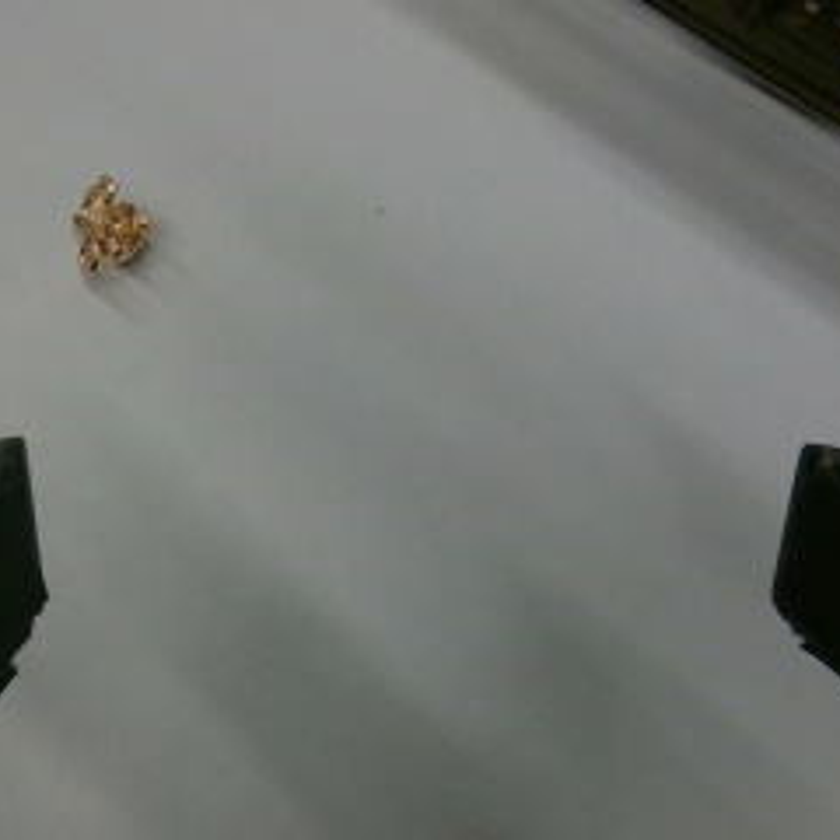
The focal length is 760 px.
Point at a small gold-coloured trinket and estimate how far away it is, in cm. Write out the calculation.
Position in the image: (110, 225)
Edges: (107, 176), (115, 263)
Size in pixels = sqrt((115 - 107)**2 + (263 - 176)**2) = 87 px
Physical size ~ 1.7 cm
Depth = focal length * physical size / size in pixels = 760 * 1.7 / 87 = 14.9 cm
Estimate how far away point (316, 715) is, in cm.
12.0
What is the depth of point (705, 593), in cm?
12.8
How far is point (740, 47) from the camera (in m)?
0.166
